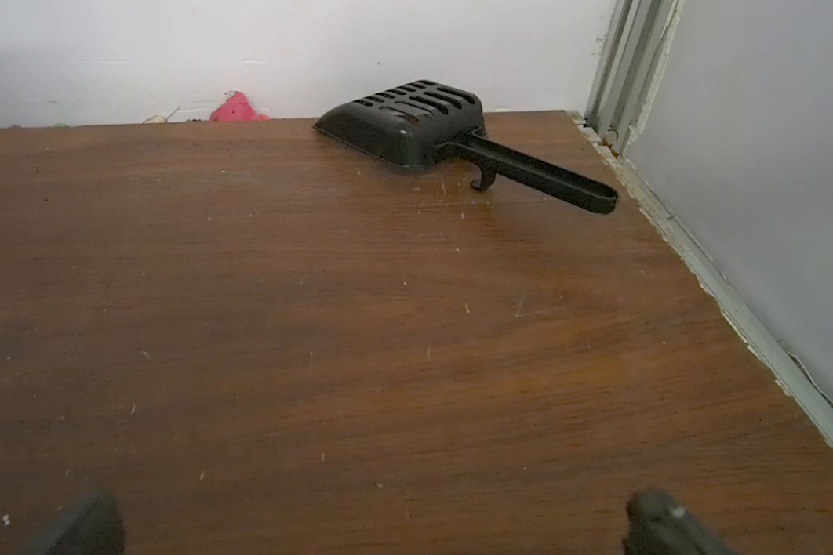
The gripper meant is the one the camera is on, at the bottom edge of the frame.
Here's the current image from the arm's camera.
To line the gripper up with the black scoop seen at <435, 137>, it needs to move 4.3 cm to the right.
From the lens, the black scoop seen at <435, 137> is about 37.2 cm away.
